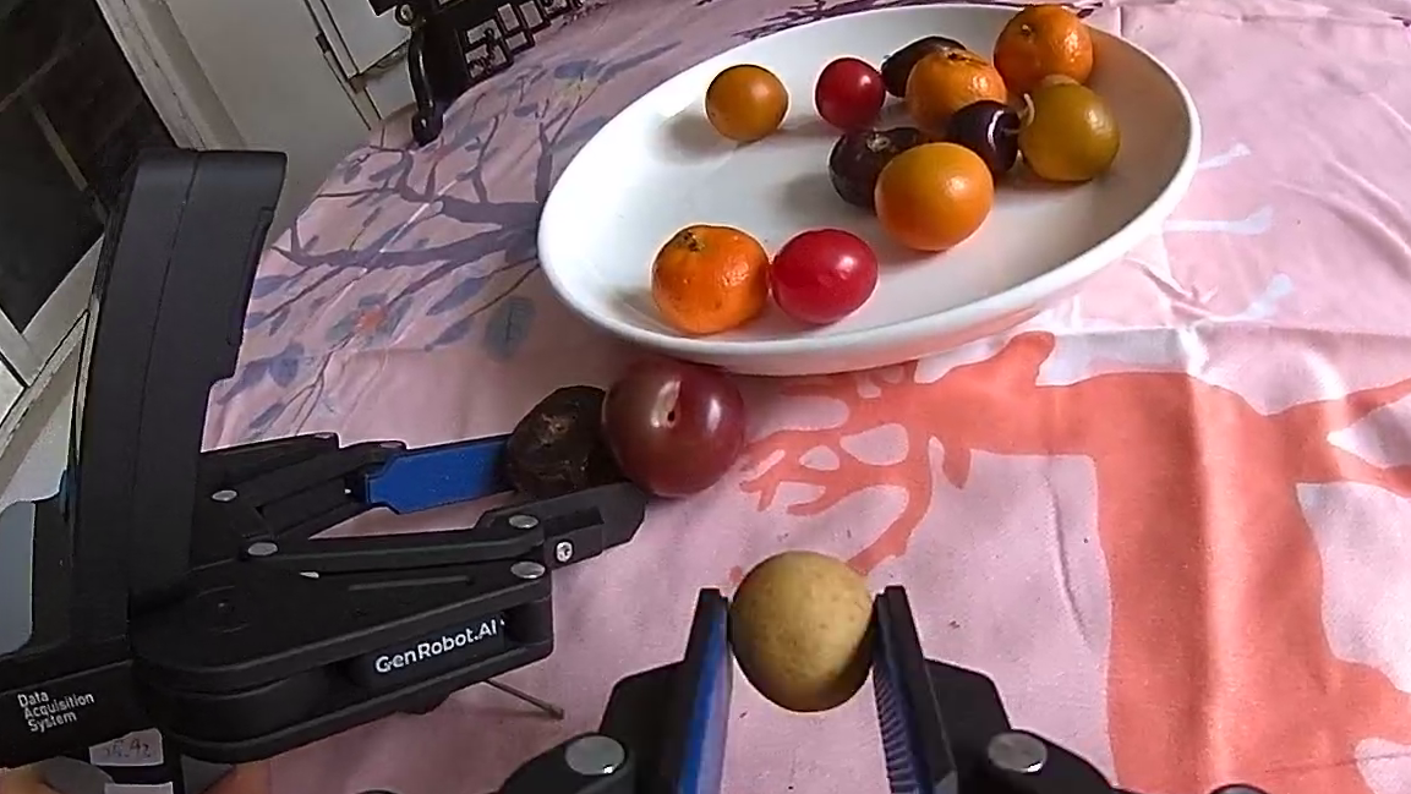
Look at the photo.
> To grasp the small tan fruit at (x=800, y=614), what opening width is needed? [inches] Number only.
0.8
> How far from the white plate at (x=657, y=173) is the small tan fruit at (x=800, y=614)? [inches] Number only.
10.9
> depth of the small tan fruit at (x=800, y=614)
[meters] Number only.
0.107
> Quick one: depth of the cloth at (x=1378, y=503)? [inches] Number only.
5.9
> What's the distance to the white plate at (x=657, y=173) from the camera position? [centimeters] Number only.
33.3
